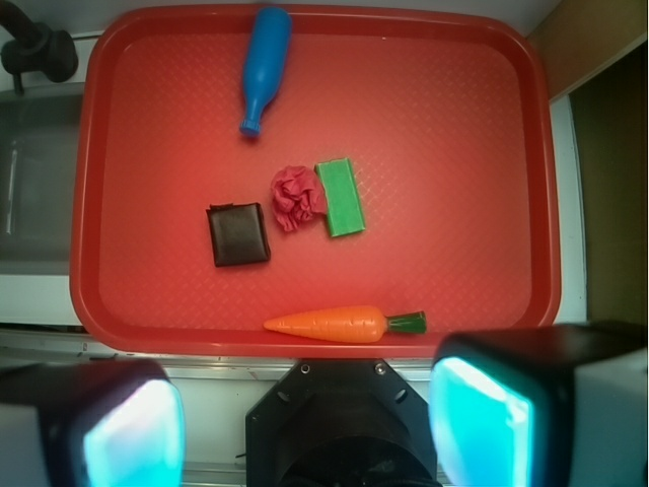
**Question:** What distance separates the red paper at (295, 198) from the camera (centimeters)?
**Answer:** ~24.7 centimeters.

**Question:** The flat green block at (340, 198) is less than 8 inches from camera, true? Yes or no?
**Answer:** No.

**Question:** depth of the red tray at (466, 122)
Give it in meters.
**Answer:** ~0.292 meters.

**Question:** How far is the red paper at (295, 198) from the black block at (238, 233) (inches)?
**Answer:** ~2.1 inches.

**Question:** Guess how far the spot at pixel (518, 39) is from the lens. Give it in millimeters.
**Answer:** ~289 millimeters.

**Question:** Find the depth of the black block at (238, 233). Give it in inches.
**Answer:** ~10.2 inches.

